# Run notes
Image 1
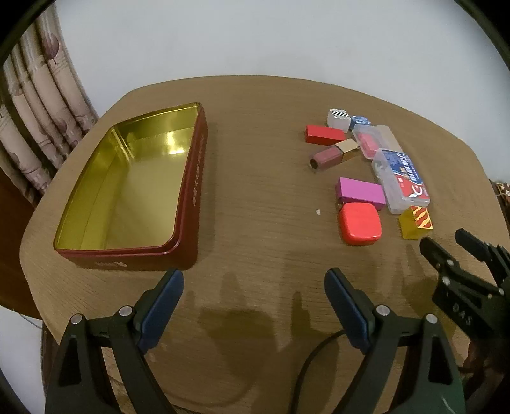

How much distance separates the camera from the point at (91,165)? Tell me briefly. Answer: About 8.1 inches.
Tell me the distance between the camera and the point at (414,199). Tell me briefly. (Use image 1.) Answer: Roughly 7.0 inches from the viewpoint.
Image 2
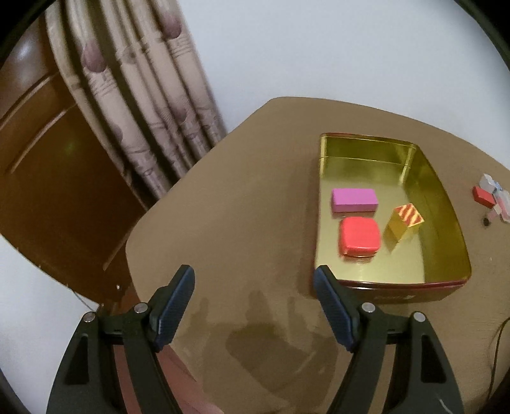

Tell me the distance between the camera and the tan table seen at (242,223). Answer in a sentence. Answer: I'd estimate 10.5 inches.
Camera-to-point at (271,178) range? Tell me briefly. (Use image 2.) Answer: Depth: 12.2 inches.
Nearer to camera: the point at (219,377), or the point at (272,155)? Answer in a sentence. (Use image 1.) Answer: It looks like the point at (219,377) is nearer.
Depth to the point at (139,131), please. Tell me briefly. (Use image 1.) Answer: Close to 10.3 inches.
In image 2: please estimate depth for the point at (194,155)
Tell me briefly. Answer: Close to 30.4 inches.
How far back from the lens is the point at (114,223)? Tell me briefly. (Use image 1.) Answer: Depth: 8.3 inches.
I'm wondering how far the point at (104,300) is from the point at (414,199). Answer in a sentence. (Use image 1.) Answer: It's about 15.1 inches.
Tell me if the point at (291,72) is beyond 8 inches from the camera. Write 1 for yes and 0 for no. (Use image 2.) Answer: 1
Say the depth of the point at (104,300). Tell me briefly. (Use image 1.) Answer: Approximately 6.5 inches.
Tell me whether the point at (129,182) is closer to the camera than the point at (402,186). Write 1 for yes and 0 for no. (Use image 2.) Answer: 0
